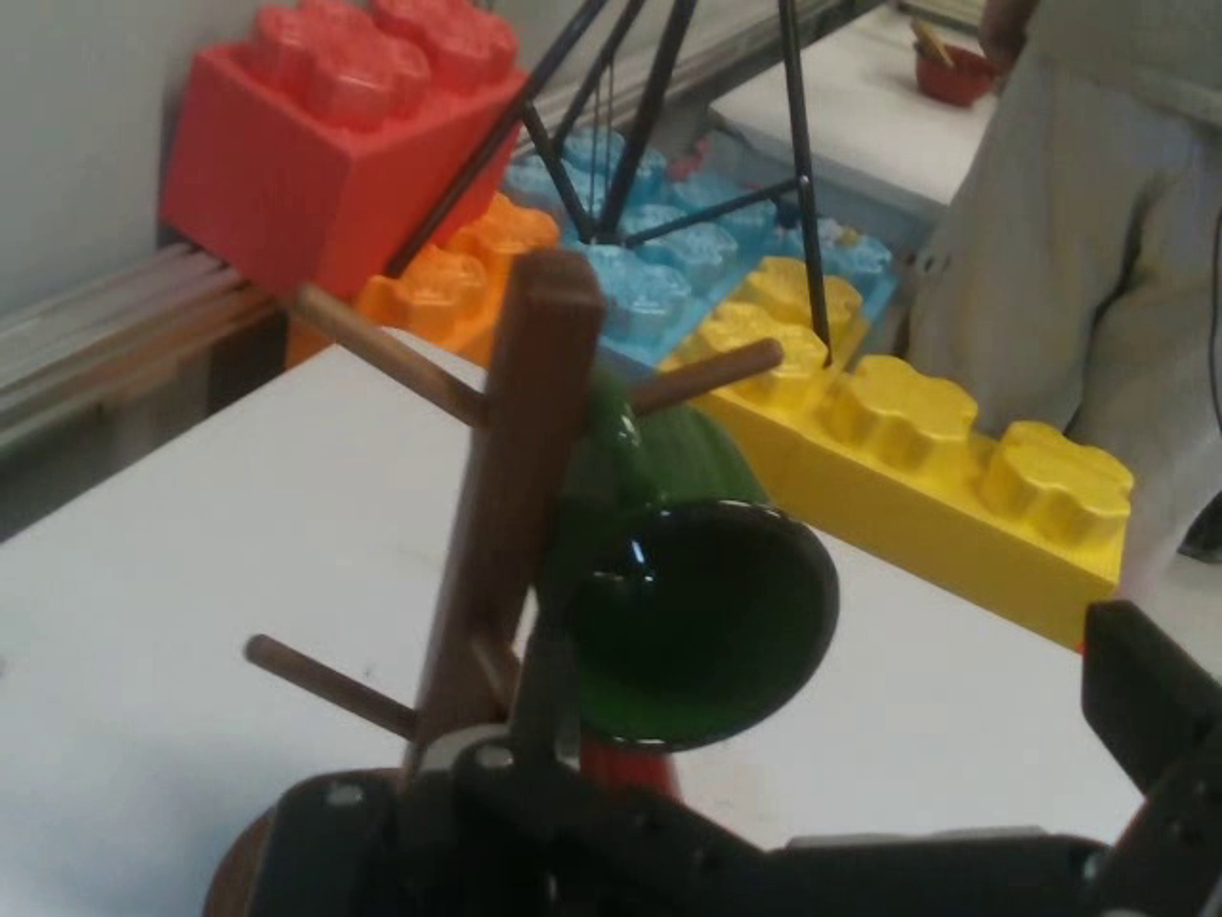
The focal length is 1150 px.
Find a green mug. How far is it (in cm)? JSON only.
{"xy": [694, 597], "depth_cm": 38.5}
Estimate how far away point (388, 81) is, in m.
0.887
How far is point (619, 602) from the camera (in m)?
0.394
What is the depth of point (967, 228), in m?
1.129
